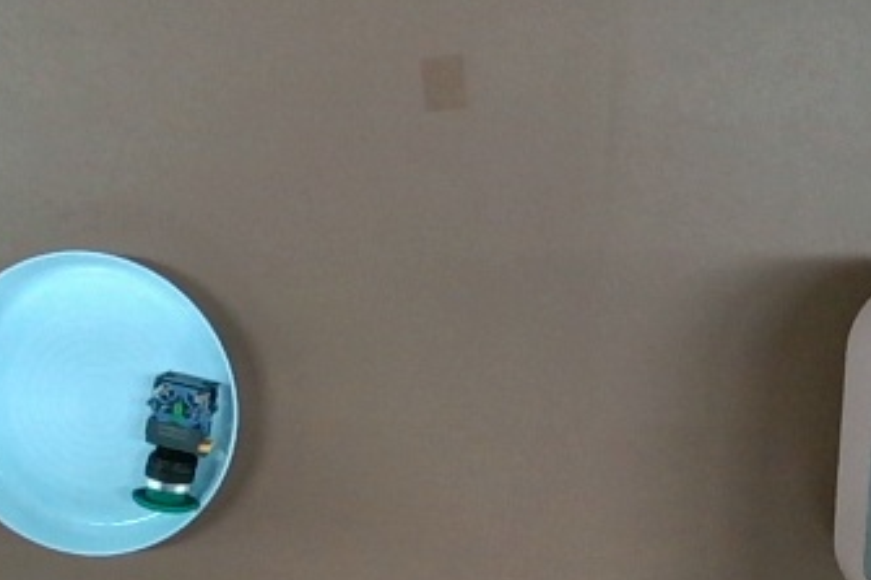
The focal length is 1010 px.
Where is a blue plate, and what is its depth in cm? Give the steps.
Position in the image: (55, 347)
Edges: (88, 253), (88, 555)
Apparent span = 555 - 253 = 302 px
Real span: about 18.1 cm
Depth = focal length * real span / apparent span = 1010 * 18.1 / 302 = 60.5 cm
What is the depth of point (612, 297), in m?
0.569
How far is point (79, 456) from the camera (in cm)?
61.0
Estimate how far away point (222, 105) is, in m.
0.572
